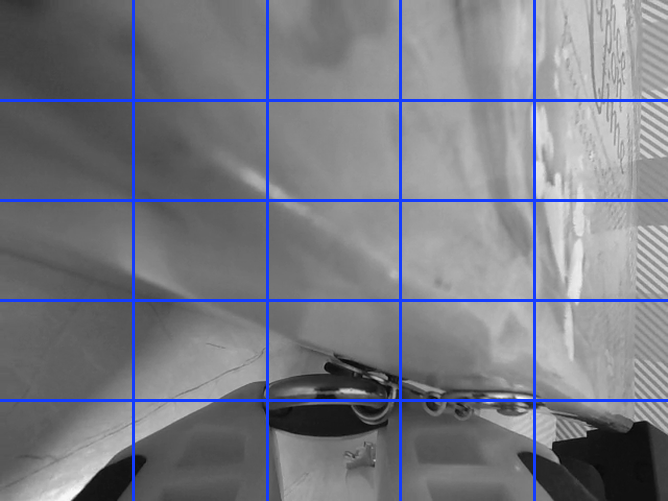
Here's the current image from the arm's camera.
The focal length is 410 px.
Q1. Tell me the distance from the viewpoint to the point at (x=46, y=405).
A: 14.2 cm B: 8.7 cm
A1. B

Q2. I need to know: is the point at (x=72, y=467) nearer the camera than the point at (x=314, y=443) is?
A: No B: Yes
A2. B

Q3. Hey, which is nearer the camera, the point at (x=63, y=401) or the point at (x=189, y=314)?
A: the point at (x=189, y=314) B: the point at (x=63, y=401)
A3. B

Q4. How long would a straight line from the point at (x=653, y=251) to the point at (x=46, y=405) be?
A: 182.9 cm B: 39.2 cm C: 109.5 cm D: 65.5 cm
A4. D

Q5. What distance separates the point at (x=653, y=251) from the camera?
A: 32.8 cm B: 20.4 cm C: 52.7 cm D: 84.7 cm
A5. C

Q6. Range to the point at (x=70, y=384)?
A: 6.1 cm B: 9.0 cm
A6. B

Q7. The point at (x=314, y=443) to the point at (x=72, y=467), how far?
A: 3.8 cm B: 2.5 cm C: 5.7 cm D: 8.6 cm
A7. D

